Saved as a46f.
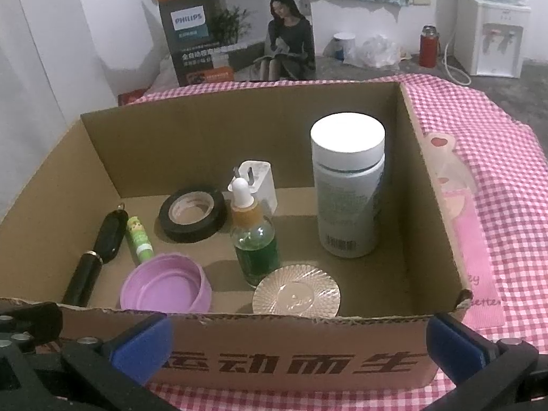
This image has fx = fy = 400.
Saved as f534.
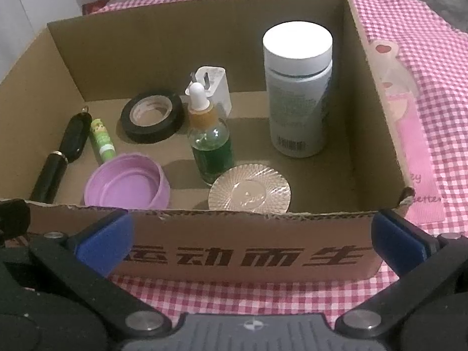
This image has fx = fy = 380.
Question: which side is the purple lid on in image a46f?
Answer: left

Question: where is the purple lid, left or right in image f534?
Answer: left

